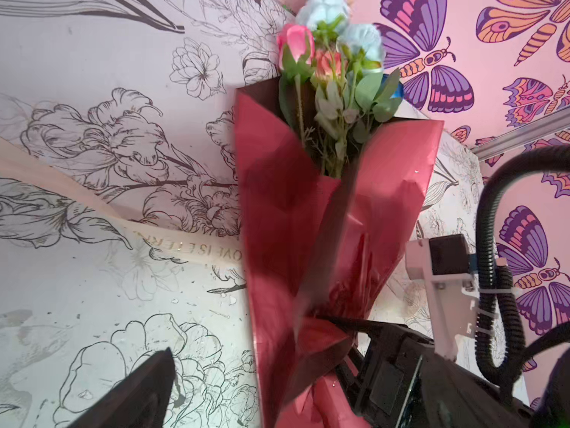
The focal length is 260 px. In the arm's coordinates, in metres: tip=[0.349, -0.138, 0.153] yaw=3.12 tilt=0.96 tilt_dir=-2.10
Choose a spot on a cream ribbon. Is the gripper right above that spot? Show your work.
Cream ribbon: pixel (167, 239)
Spot straight below the gripper: (190, 342)
Gap right in the picture ≈ -0.029 m
Gap up in the picture ≈ 0.074 m
Picture right, in the arm's axes = (cos(yaw), sin(yaw)) = (cos(3.12), sin(3.12)) = (-1.000, 0.022)
Picture up, in the arm's axes = (-sin(yaw), cos(yaw)) = (-0.022, -1.000)
Move = gap right × picture right + gap up × picture up = -0.029 × (-1.000, 0.022) + 0.074 × (-0.022, -1.000) = (0.027, -0.075) m
Goal = tip + move = (0.349, -0.138) + (0.027, -0.075) = (0.376, -0.213) m
Distance to move = √(0.027² + (-0.075)²) = 0.080 m
Lined up (within 0.02 m)? 0.080 ≥ 0.02, so no
